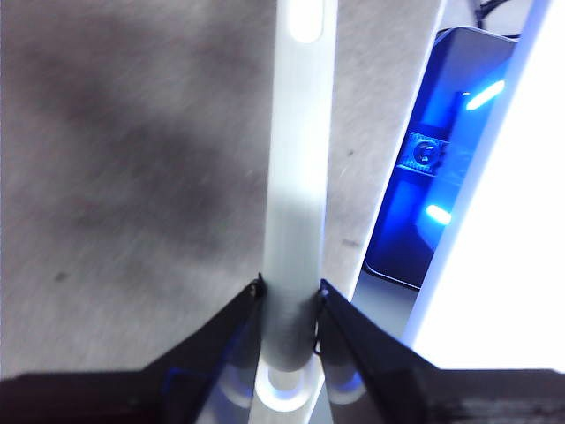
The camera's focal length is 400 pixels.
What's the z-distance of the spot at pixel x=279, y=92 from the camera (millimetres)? approximately 114 millimetres
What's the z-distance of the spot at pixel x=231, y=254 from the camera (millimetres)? approximately 212 millimetres
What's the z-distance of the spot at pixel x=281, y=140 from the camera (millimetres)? approximately 115 millimetres
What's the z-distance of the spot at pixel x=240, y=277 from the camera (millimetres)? approximately 213 millimetres
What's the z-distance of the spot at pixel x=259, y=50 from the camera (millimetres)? approximately 198 millimetres
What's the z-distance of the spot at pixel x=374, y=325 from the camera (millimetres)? approximately 98 millimetres
